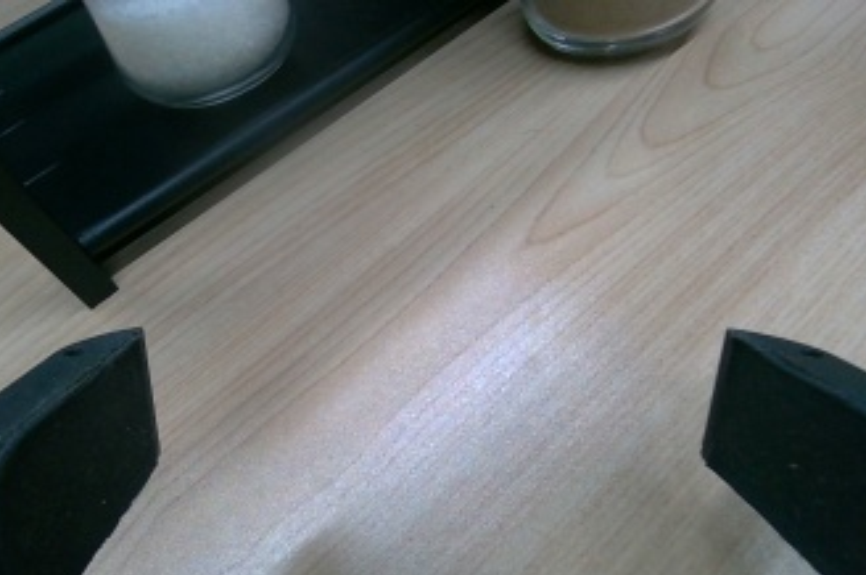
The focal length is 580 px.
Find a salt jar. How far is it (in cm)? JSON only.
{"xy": [196, 48], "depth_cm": 18.0}
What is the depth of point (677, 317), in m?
0.122
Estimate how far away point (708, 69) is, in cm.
16.6
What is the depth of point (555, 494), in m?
0.107
